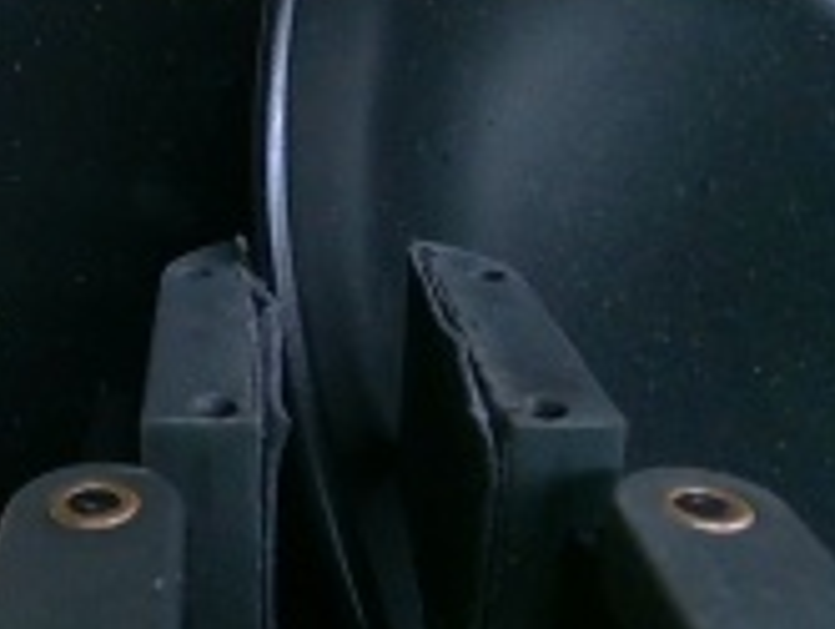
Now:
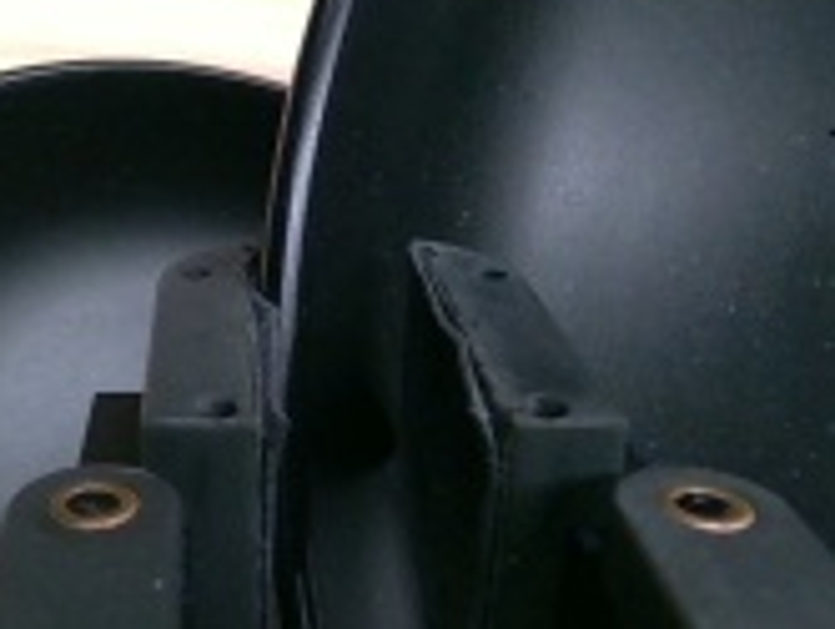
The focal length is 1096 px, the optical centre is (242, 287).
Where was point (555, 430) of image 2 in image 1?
on the gripper
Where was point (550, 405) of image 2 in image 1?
on the gripper
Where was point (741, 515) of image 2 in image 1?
on the gripper
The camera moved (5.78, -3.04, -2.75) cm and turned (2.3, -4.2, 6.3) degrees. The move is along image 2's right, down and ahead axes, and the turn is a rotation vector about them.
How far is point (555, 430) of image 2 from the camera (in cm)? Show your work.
Match in image 1: it moves with the camera, so can't triangulate
Depth by eye ≈ 7.6 cm
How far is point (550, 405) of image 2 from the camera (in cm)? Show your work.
Match in image 1: it moves with the camera, so can't triangulate
Depth by eye ≈ 8.0 cm
